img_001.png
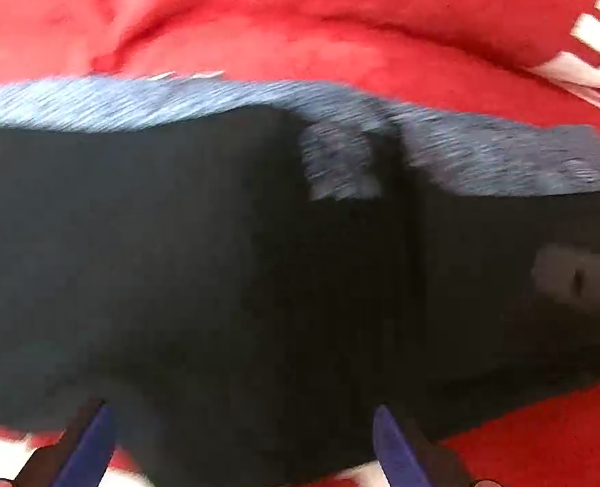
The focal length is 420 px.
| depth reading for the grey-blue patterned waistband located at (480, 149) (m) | 0.226 |
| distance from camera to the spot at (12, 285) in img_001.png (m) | 0.165 |
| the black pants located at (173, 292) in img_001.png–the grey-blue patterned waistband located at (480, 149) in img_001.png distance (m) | 0.184 |
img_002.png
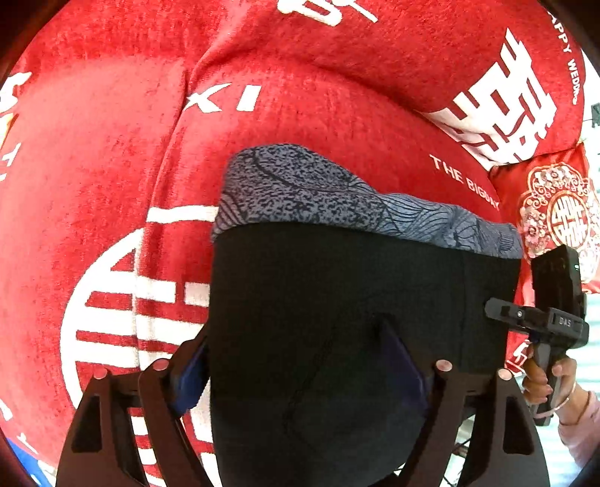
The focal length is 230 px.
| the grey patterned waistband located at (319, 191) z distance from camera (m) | 0.091 |
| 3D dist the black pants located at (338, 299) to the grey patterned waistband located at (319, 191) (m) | 0.045 |
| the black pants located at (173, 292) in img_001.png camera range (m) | 0.168 |
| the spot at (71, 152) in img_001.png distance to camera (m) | 0.198 |
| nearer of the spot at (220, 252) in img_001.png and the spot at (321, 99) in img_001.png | spot at (220, 252) in img_001.png |
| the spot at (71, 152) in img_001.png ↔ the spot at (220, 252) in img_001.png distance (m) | 0.103 |
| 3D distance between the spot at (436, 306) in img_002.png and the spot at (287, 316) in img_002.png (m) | 0.098 |
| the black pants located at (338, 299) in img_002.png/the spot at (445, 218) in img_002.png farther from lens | spot at (445, 218) in img_002.png |
